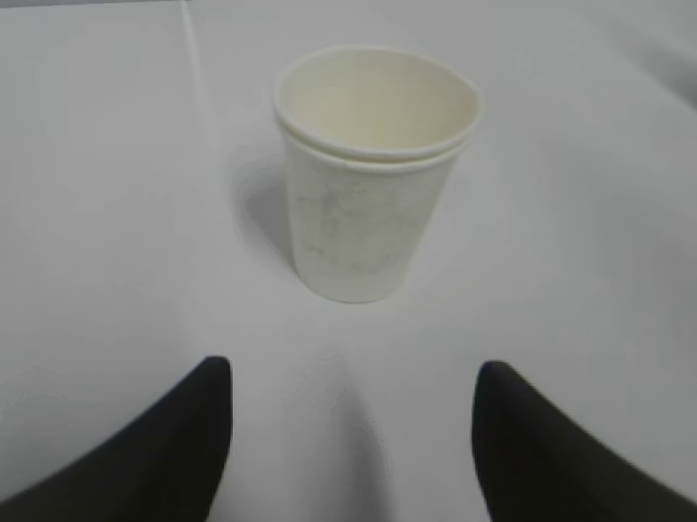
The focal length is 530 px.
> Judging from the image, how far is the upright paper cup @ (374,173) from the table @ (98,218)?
about 5.8 inches
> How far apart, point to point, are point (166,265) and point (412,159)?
about 4.8 inches
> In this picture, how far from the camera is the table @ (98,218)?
about 9.6 inches
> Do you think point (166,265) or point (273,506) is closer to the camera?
point (273,506)
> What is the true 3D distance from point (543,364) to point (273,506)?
about 4.5 inches
